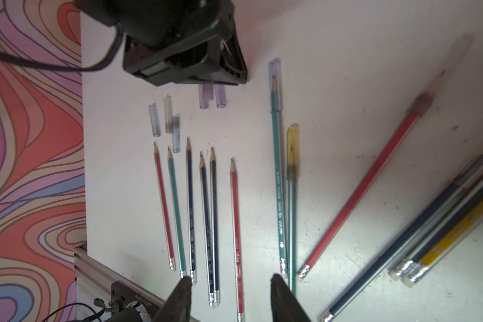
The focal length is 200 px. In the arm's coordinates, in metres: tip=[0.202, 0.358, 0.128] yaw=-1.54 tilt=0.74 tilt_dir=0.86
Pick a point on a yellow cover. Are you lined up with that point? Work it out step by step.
Yellow cover: pixel (292, 151)
Going straight down, the gripper lands at: (301, 231)
Offset right in the image ≈ -0.008 m
Offset up in the image ≈ 0.073 m
Image right, in the arm's axes = (cos(yaw), sin(yaw)) = (cos(-1.54), sin(-1.54)) = (0.031, -1.000)
Image up, in the arm's axes = (-sin(yaw), cos(yaw)) = (1.000, 0.031)
Move = offset right * image right + offset up * image up = -0.008 * (0.031, -1.000) + 0.073 * (1.000, 0.031) = (0.073, 0.010) m
Goal = tip + move = (0.202, 0.358) + (0.073, 0.010) = (0.275, 0.368) m
Length of the move = sqrt(0.073^2 + 0.010^2) = 0.074 m
Lined up (within 0.02 m)? 0.074 >= 0.02, so no
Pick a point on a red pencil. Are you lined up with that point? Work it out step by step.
Red pencil: pixel (365, 182)
Going straight down, the gripper lands at: (301, 231)
Offset right in the image ≈ 0.051 m
Offset up in the image ≈ 0.046 m
Image right, in the arm's axes = (cos(yaw), sin(yaw)) = (cos(-1.54), sin(-1.54)) = (0.031, -1.000)
Image up, in the arm's axes = (-sin(yaw), cos(yaw)) = (1.000, 0.031)
Move = offset right * image right + offset up * image up = 0.051 * (0.031, -1.000) + 0.046 * (1.000, 0.031) = (0.048, -0.050) m
Goal = tip + move = (0.202, 0.358) + (0.048, -0.050) = (0.250, 0.308) m
Length of the move = sqrt(0.048^2 + (-0.050)^2) = 0.069 m
Lined up (within 0.02 m)? 0.069 >= 0.02, so no
